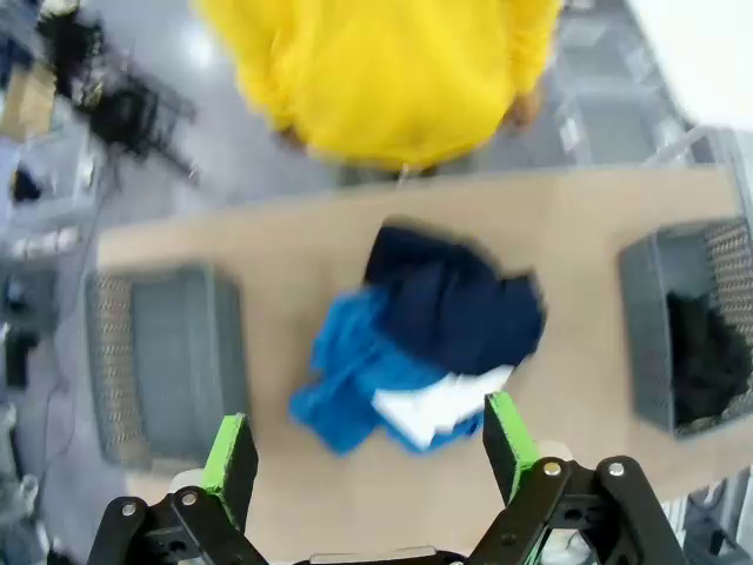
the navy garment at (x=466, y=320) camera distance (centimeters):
46.7
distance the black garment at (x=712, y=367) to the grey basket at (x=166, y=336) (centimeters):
78.9
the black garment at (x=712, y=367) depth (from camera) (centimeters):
41.1
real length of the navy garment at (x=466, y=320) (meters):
0.240
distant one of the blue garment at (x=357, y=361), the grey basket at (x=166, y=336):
grey basket
